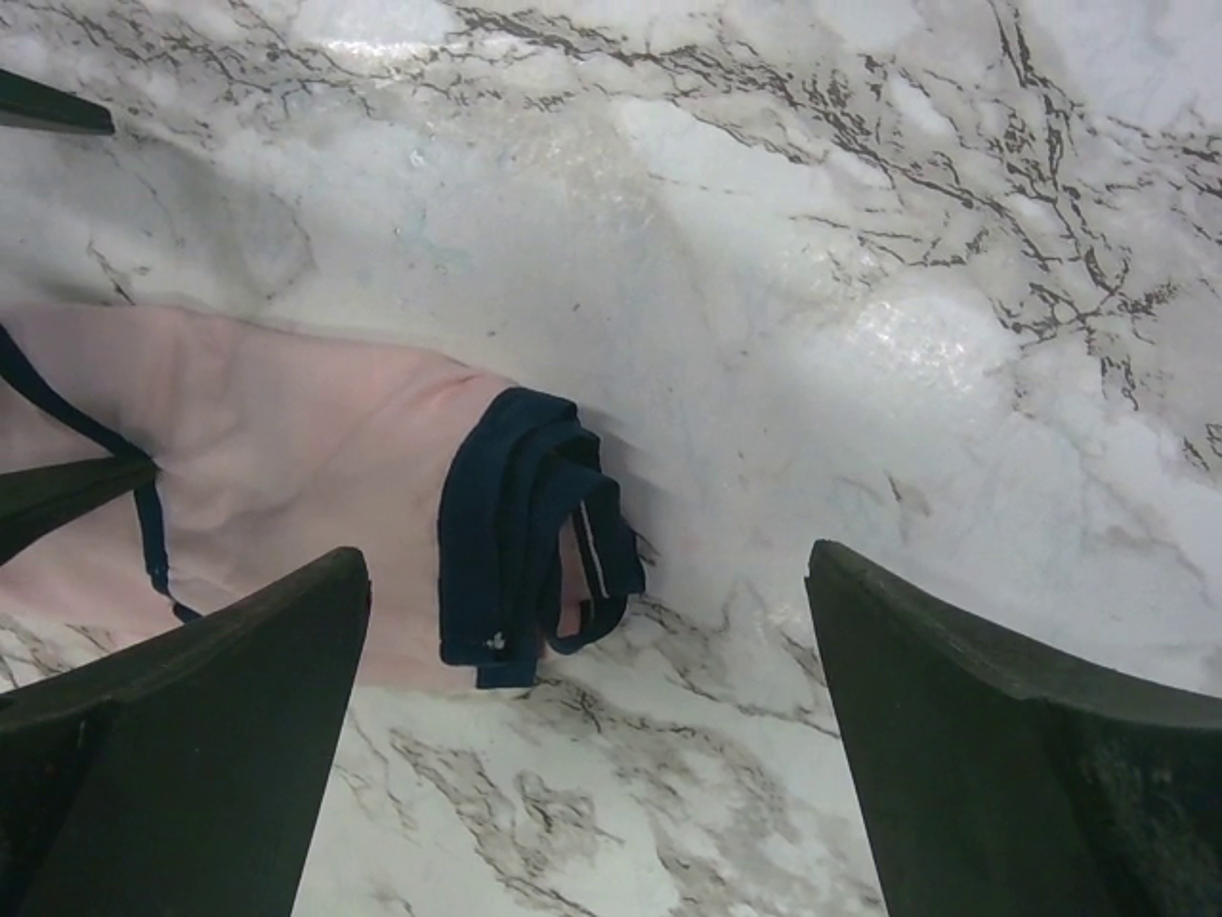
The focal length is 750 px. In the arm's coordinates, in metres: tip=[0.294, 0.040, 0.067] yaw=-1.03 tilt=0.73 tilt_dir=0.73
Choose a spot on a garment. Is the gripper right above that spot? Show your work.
Garment: at (298, 447)
Spot straight below the gripper: (615, 519)
Offset right in the image ~ -0.088 m
Offset up in the image ~ 0.016 m
Image right, in the arm's axes = (cos(yaw), sin(yaw)) = (cos(-1.03), sin(-1.03)) = (0.515, -0.857)
Image up, in the arm's axes = (-sin(yaw), cos(yaw)) = (0.857, 0.515)
Move = offset right * image right + offset up * image up = -0.088 * (0.515, -0.857) + 0.016 * (0.857, 0.515) = (-0.032, 0.084) m
Target = tip + move = (0.294, 0.040) + (-0.032, 0.084) = (0.262, 0.124) m
Length of the move = sqrt((-0.032)**2 + 0.084**2) = 0.090 m
Lined up (within 0.02 m)? 0.090 >= 0.02, so no
